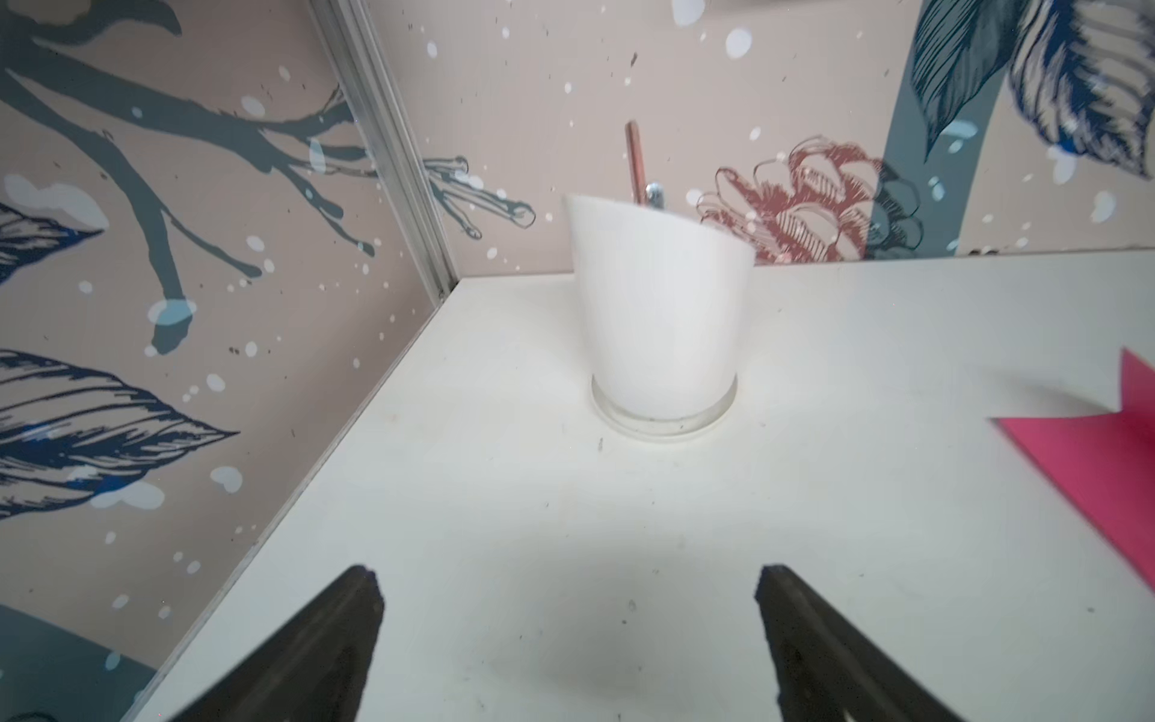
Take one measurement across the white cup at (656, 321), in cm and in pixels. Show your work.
True size ≈ 9.7 cm
Opposite edges: (583, 312), (739, 333)
Size in pixels = √((739 − 583)² + (333 − 312)²) = 157 px
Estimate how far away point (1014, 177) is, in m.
0.408
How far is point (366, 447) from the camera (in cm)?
36.0
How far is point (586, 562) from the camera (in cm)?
25.2
